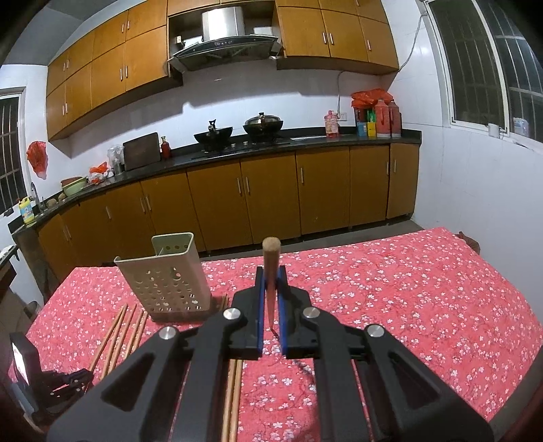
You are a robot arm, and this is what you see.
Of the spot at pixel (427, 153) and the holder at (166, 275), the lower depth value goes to the holder at (166, 275).
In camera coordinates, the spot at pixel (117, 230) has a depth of 143 cm.
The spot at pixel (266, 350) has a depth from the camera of 26 cm.
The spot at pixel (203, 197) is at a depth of 142 cm.
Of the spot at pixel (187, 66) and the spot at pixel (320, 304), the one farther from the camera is the spot at pixel (187, 66).
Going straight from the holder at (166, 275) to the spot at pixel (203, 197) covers 122 cm.
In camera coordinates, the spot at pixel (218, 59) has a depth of 134 cm.
